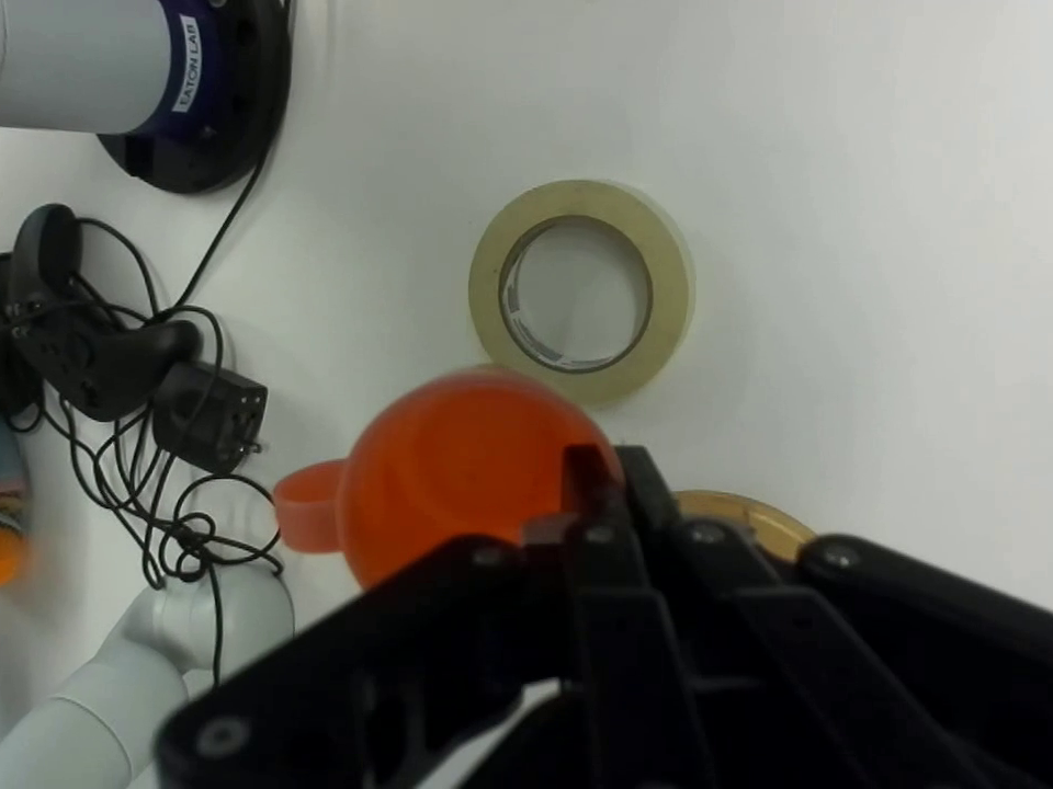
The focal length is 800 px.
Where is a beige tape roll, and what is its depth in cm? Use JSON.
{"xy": [595, 381], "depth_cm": 41.4}
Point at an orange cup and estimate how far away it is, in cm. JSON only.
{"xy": [448, 472], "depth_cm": 17.3}
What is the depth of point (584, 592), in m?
0.10
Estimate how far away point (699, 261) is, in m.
0.40
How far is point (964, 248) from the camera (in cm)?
35.4
